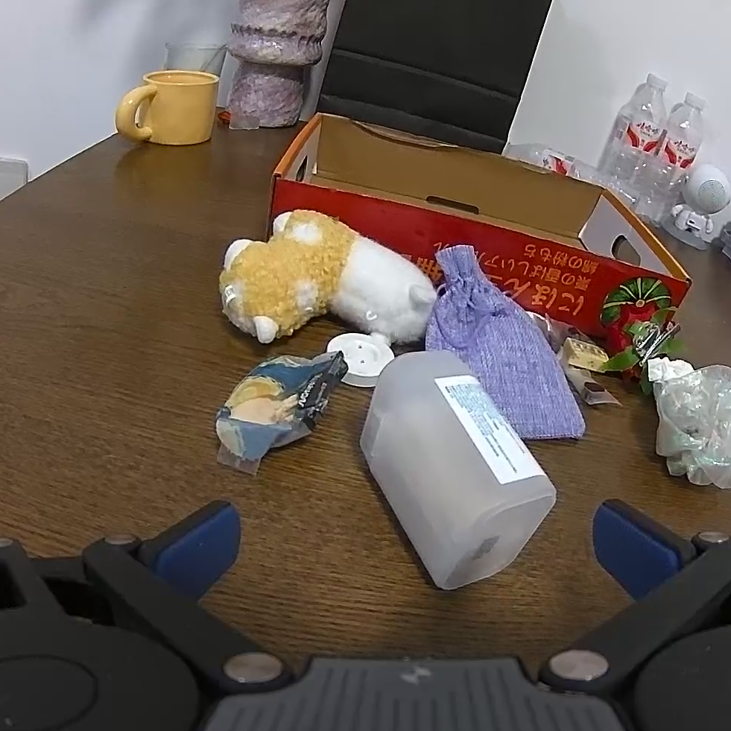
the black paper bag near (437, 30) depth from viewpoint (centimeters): 61.3
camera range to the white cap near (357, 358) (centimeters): 31.8
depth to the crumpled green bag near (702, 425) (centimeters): 30.0
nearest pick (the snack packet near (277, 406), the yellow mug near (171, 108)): snack packet
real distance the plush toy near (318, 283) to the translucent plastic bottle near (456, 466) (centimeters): 16.4
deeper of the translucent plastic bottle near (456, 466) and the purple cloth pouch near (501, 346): purple cloth pouch
